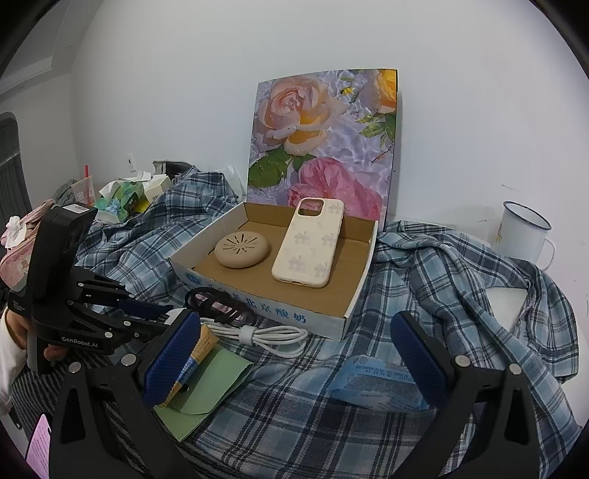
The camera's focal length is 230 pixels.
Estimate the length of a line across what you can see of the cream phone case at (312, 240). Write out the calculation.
Actual size ~ 7.1 cm
Opposite edges: (286, 234), (335, 246)
Size in the image = sqrt((335 - 286)**2 + (246 - 234)**2) = 50 px
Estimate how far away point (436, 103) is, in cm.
29.3
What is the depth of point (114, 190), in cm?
42.8
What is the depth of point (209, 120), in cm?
54.3
